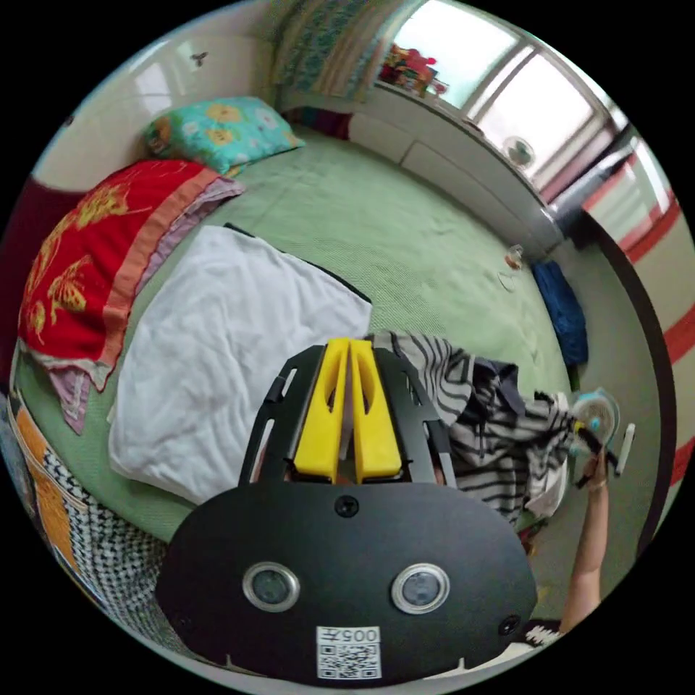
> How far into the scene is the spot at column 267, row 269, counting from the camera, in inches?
Approximately 11.8 in.
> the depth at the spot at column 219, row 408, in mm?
Approximately 261 mm.
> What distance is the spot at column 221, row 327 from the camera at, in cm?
Approximately 25.9 cm.
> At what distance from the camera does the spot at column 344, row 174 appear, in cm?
Approximately 56.7 cm.
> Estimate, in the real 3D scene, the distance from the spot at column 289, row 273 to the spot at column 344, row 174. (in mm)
Approximately 573 mm.
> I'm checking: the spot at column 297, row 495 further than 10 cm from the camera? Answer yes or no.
No.
